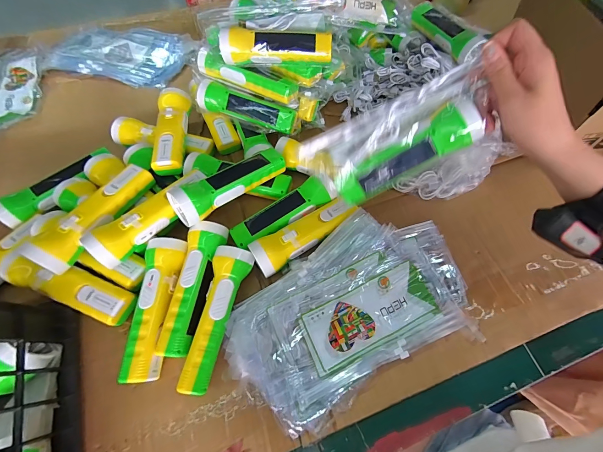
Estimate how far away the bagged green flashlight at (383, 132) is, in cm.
32.4
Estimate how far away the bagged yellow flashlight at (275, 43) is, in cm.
44.9
